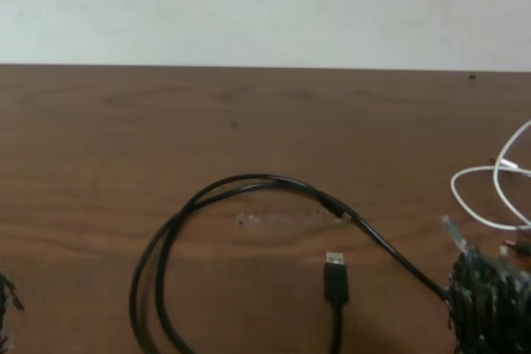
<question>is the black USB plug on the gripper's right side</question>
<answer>yes</answer>
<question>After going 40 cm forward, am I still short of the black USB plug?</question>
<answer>no</answer>
